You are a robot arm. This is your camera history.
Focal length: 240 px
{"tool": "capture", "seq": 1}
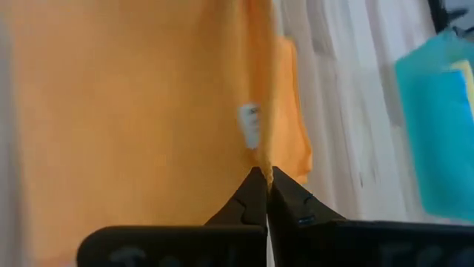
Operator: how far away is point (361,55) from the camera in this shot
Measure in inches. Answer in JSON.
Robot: {"result_in": 13.7}
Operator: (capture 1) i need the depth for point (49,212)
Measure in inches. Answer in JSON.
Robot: {"result_in": 5.8}
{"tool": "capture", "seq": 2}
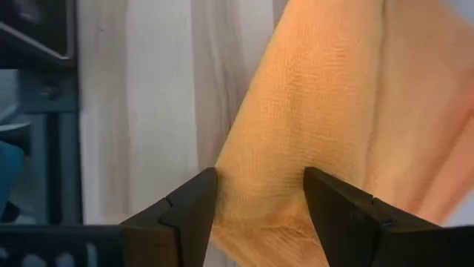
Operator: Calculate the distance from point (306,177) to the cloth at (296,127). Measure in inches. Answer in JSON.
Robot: {"result_in": 1.0}
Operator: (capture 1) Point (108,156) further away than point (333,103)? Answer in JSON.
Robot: {"result": false}
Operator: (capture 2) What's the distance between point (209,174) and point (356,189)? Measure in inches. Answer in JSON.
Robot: {"result_in": 2.1}
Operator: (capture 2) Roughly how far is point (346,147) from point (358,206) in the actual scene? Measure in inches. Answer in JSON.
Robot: {"result_in": 2.4}
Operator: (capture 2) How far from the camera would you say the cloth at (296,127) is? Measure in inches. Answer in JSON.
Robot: {"result_in": 4.7}
